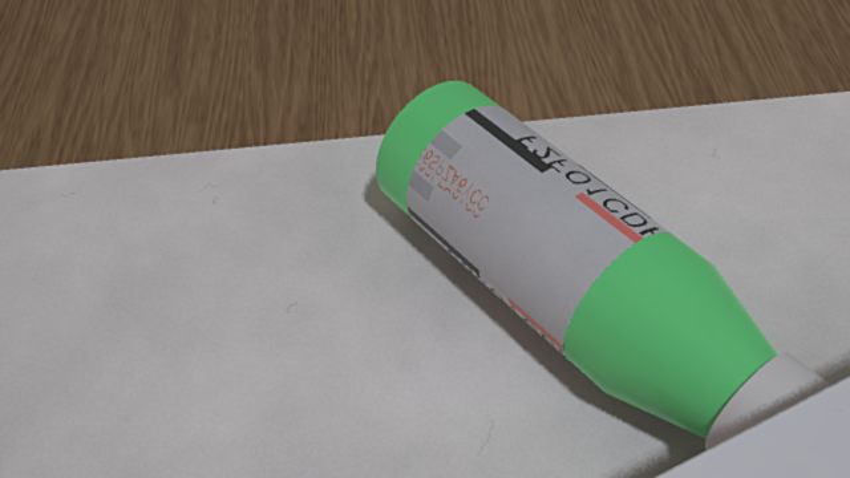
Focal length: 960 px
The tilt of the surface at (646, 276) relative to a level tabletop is 11 degrees.
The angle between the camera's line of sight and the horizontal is 49 degrees.
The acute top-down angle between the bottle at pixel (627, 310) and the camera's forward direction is 35 degrees.
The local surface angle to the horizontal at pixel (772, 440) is 0 degrees.
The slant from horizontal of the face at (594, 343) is 69 degrees.
